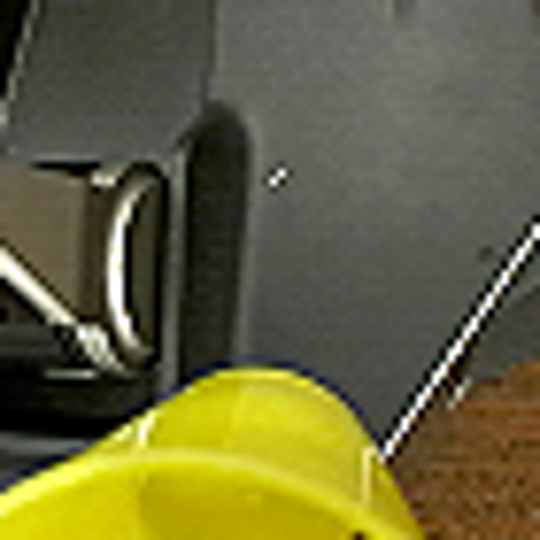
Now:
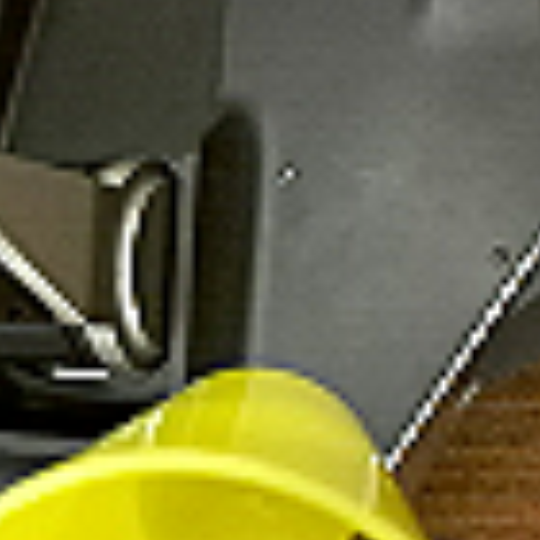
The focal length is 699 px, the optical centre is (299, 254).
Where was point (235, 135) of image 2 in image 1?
[225, 135]
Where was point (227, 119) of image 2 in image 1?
[218, 120]
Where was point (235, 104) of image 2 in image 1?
[225, 105]
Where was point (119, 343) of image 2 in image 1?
[111, 343]
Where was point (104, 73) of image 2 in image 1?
[95, 74]
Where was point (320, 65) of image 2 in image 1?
[309, 66]
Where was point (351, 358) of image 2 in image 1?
[340, 358]
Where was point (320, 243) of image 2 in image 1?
[309, 243]
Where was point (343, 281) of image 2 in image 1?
[332, 281]
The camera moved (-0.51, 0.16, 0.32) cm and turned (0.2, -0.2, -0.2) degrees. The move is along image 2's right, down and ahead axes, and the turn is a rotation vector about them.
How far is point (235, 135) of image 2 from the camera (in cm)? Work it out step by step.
In image 1: (225, 135)
Lens distortion: small
Without the rotation = (225, 135) rotated by (-0.2, 0.2, 0.2) degrees = (228, 137)
Parallax in x = 228 - 235 = -7 px, too small to triangulate
Estimated depth ≈ 45.1 cm
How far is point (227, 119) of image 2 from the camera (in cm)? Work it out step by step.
In image 1: (218, 120)
Lens distortion: small
Without the rotation = (218, 120) rotated by (-0.2, 0.2, 0.2) degrees = (221, 122)
Parallax in x = 221 - 227 = -6 px, too small to triangulate
Estimated depth ≈ 45.5 cm
